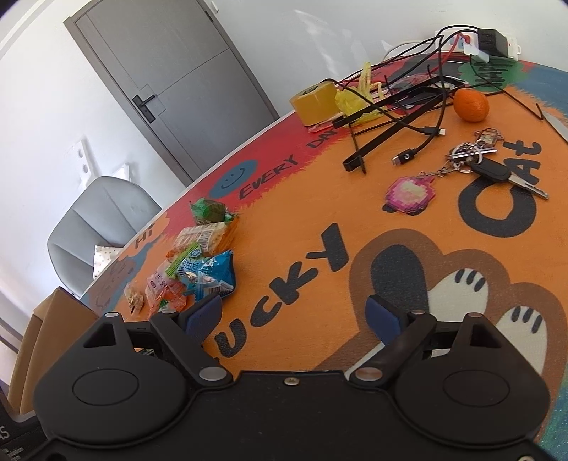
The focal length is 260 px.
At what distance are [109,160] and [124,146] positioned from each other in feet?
0.471

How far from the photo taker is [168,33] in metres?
1.232

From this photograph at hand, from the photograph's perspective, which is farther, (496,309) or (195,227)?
(195,227)

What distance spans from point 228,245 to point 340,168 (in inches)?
5.66

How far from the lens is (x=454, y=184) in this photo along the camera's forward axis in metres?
0.183

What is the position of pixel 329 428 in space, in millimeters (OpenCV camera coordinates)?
(7, 37, 40)

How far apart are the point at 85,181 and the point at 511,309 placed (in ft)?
6.547

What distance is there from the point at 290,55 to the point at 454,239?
122.7 centimetres

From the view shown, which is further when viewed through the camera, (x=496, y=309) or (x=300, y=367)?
(x=300, y=367)

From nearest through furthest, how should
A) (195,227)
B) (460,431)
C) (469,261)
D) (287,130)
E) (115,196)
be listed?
(460,431) → (469,261) → (195,227) → (287,130) → (115,196)

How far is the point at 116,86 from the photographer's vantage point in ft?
4.116

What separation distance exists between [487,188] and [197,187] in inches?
17.82

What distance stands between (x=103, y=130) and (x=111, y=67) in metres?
0.440

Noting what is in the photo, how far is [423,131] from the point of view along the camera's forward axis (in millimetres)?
238

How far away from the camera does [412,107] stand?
0.294 metres

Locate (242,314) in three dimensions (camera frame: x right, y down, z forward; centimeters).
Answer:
(-4.0, 6.4, 20.3)

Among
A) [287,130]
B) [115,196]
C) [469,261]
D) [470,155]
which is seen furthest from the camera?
[115,196]

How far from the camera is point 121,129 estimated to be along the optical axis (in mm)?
1410

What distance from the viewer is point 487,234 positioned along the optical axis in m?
0.141

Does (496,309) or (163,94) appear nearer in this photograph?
(496,309)

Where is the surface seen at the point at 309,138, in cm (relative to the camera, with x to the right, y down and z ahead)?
(2.6, -14.0, 37.0)

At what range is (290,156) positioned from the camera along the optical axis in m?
0.355

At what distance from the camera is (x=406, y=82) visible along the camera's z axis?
1.057 feet
